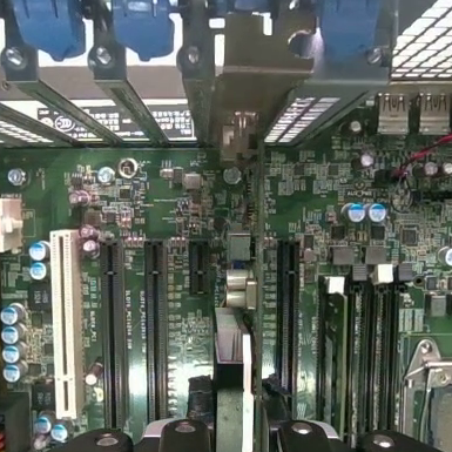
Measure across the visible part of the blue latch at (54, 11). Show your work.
True size ≈ 1.3 cm
Edges: (17, 22), (79, 4)
Size in the image = √((79 − 17)² + (22 − 4)²) = 65 px
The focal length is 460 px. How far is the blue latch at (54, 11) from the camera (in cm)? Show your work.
Depth = focal length × true size ÷ size in the image = 460 × 1.3 ÷ 65 = 9.2 cm
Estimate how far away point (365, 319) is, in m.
0.218
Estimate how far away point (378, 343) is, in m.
0.220
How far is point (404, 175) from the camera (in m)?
0.211
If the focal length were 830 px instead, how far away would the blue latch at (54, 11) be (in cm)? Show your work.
Depth = focal length × true size ÷ size in the image = 830 × 1.3 ÷ 65 = 16.6 cm
